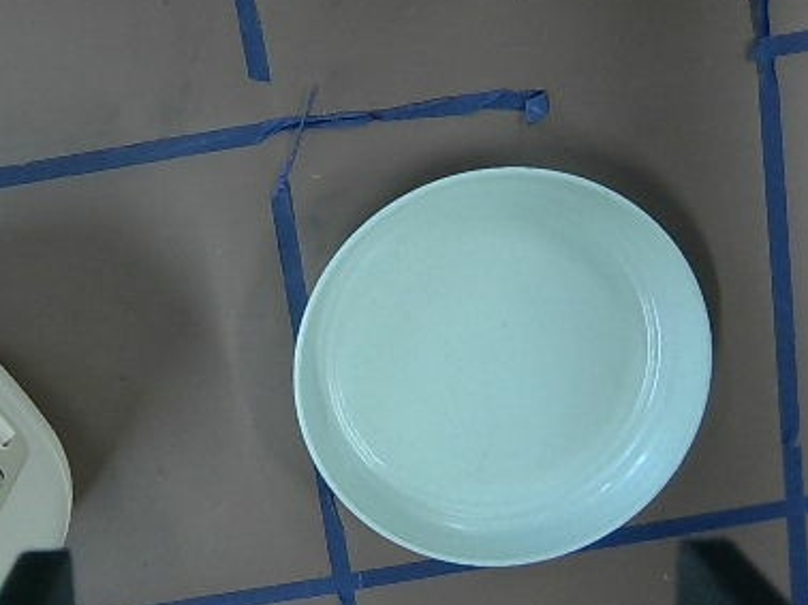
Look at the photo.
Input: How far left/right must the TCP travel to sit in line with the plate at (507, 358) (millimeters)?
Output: right 89 mm
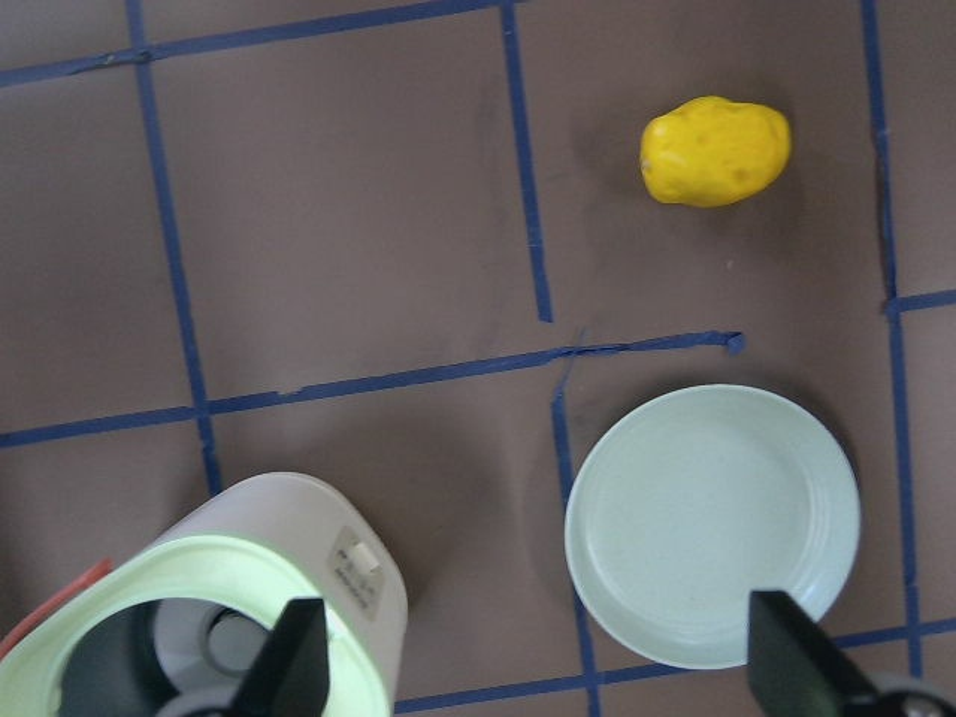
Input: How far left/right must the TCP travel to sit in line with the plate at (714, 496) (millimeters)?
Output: right 147 mm
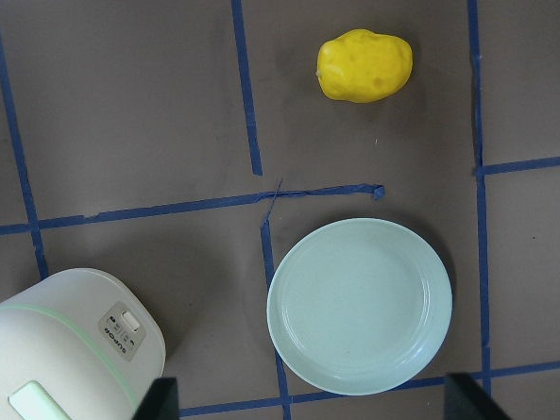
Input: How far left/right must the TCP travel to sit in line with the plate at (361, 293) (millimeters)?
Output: right 79 mm
